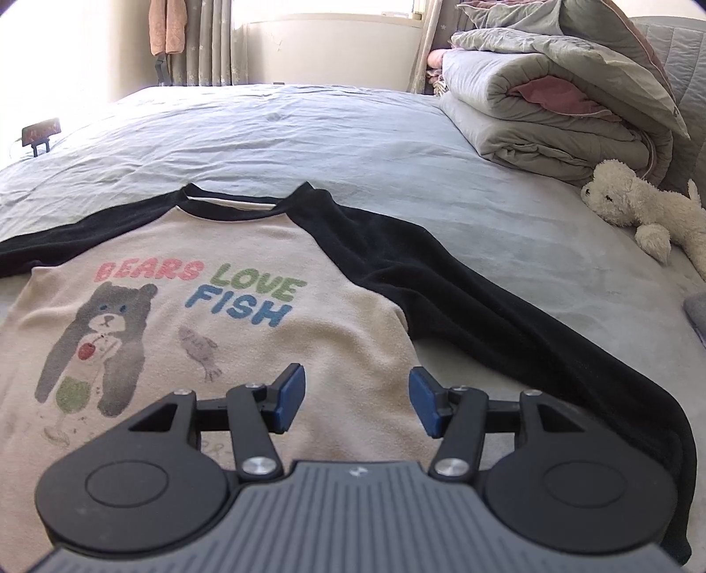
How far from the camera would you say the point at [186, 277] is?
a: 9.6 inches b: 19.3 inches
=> a
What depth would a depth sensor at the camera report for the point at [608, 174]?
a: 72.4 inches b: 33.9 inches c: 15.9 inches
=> c
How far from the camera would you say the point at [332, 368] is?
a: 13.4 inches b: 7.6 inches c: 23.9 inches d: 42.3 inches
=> b
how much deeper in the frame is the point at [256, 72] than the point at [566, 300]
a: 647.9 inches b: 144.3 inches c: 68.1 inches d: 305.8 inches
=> c
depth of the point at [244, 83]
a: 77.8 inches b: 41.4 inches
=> a
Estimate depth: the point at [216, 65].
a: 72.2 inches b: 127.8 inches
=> a
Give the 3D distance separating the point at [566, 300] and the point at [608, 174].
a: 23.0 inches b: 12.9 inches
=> b
